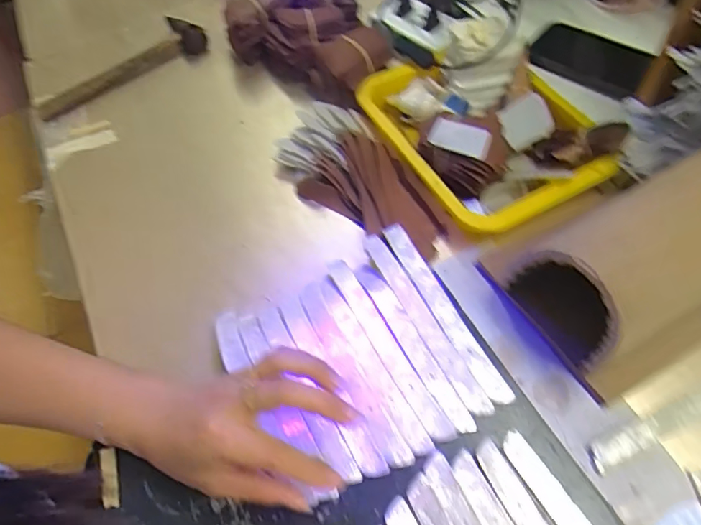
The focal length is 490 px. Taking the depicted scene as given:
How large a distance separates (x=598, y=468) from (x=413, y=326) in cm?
17.5

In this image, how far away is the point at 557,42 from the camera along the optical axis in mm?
622

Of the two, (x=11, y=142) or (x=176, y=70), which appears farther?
(x=11, y=142)

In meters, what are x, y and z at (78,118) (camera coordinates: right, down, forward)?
(-0.351, -0.187, 0.635)

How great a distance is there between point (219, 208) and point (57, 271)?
290 millimetres

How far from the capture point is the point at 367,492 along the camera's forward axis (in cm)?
34.4

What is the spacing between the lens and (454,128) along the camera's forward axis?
1.599ft

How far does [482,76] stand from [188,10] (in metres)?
0.476

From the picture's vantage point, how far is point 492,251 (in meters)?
0.482

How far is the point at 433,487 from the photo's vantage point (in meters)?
0.341

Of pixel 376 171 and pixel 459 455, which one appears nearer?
pixel 459 455

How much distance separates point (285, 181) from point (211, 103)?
0.583 ft

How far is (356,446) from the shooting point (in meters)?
0.358

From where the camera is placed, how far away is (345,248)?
0.499 metres

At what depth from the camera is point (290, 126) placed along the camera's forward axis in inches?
22.55

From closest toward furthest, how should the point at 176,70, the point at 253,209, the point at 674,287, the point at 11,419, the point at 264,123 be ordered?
the point at 11,419
the point at 674,287
the point at 253,209
the point at 264,123
the point at 176,70

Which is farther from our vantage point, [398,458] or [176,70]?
[176,70]

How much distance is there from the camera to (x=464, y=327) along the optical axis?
0.401 m

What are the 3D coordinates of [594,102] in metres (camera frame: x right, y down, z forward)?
(0.276, -0.182, 0.549)

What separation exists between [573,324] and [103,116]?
2.002 feet

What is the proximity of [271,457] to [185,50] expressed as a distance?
0.616 m

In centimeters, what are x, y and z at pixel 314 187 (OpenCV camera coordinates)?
(-3.9, -8.2, 53.9)

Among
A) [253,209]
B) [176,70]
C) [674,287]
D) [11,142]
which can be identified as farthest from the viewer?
[11,142]
